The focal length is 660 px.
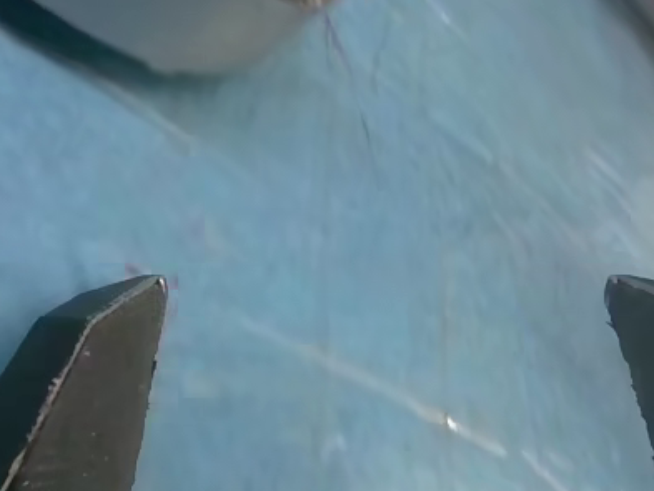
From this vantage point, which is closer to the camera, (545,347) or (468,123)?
(545,347)

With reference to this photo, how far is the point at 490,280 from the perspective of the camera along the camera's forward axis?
0.21 metres

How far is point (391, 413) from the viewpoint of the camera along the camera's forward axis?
0.497 feet

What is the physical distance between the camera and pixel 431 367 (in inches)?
6.68

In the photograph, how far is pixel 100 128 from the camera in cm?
12.8

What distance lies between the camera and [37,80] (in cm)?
12.2

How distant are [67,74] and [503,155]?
18.1 cm

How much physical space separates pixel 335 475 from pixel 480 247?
0.349 feet

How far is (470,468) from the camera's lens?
16.4 cm

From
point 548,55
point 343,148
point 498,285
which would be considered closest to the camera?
point 343,148

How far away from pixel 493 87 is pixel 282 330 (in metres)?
0.19

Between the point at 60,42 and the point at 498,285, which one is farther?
the point at 498,285

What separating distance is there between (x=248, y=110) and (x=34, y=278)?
76mm

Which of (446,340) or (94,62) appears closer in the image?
(94,62)

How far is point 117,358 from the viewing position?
8.2 cm

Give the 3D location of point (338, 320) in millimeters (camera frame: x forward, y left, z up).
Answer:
(152, -3, -18)

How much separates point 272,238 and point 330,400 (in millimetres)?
38

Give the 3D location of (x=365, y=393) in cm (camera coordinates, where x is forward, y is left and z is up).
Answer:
(14.8, -0.9, -3.3)

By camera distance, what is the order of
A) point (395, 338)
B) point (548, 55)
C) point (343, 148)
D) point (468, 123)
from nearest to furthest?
point (395, 338)
point (343, 148)
point (468, 123)
point (548, 55)

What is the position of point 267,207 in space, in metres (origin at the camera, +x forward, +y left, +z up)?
(0.154, 0.014, 0.009)

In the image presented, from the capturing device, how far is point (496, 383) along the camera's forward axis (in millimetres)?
188

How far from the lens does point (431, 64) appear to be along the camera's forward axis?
0.25 metres

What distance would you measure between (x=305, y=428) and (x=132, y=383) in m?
0.05
